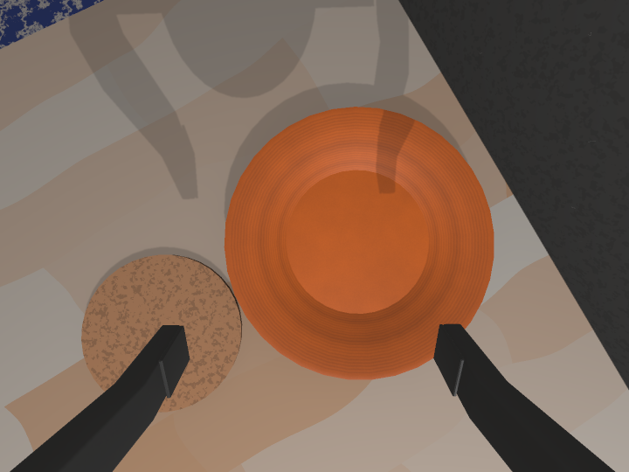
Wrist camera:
Q1. quick check: the plate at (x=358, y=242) left or right of the tool tip
A1. With the gripper as reference, the plate sits to the right.

Q2. Give the distance from the end effector fingertips to the spot at (x=568, y=407). (Unit: cm)
A2. The spot at (x=568, y=407) lies roughly 20.5 centimeters from the fingertips.

Q3. The spot at (x=486, y=173): lateral and vertical shift needed to align the TCP in cm?
A3. You point straight at the spot at (x=486, y=173) after moving 12.3 centimeters to the right and 5.4 centimeters up.

Q4. To aim at the spot at (x=293, y=235), where should the TCP go, across and up or down in cm?
A4. The end effector points straight at the spot at (x=293, y=235) after shifting 1.2 centimeters to the left and 1.9 centimeters up.

Q5. To get my fingers lined up with the coaster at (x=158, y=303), which way and how far do I move sideways in cm?
A5. Measured sideways from the fingers, the position of the coaster is 9.7 centimeters to the left.

Q6. Is the plate higher or lower than the gripper's aim point in the wrist camera, and by what distance in cm?
A6. Seen from the wrist camera, the plate sits off the gripper axis vertically, at 1.3 centimeters up.

